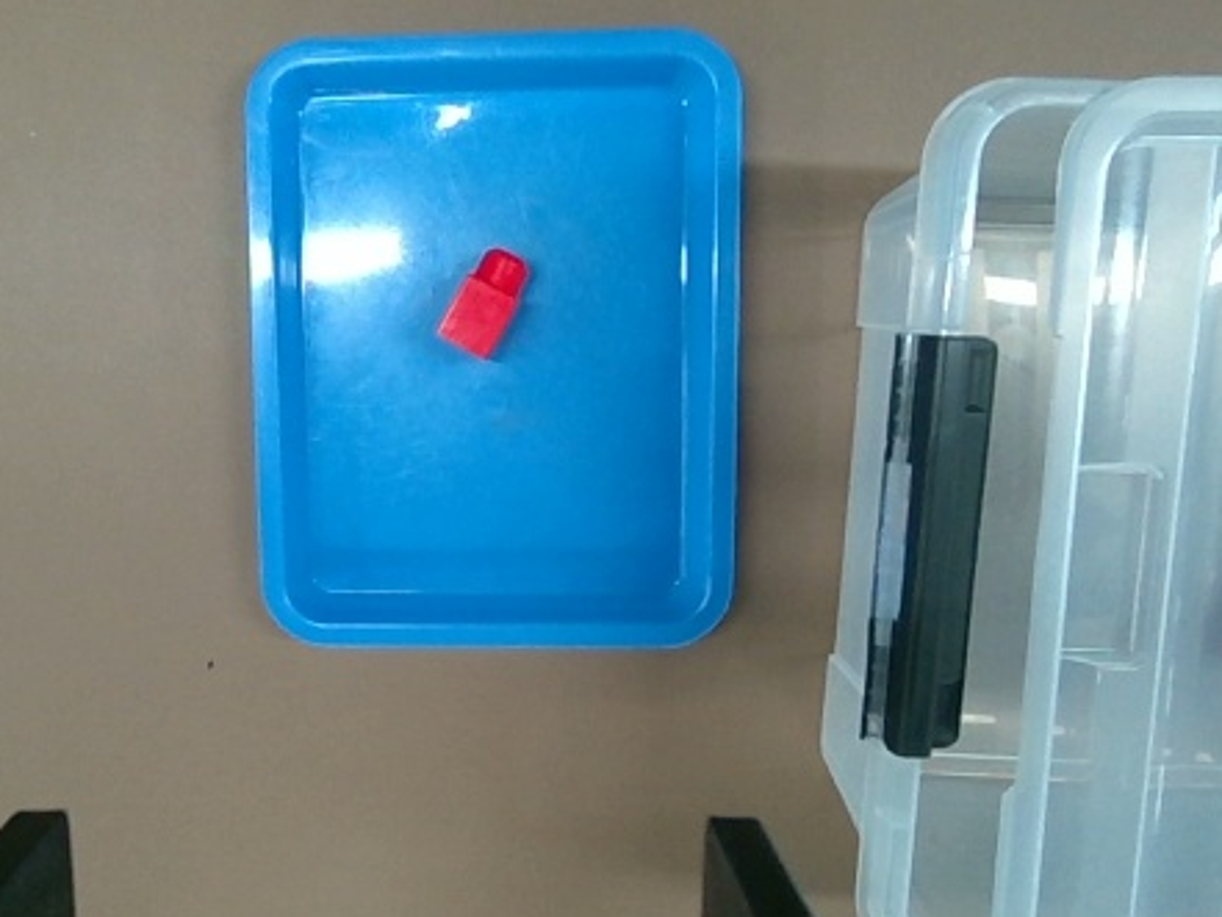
**Starting your eye at the red block at x=486, y=303 in the image and moving it to the lid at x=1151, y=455, does your gaze move right or left?
[1] left
[2] right**
2

**If the lid were knocked directly away from the red block at x=486, y=303, would it slide toward the right or left edge of the picture?
[1] right
[2] left**
1

**With y measured upward from the image's bottom edge, is the y of the lid less than the y of the red block at x=486, y=303?
[1] no
[2] yes**
2

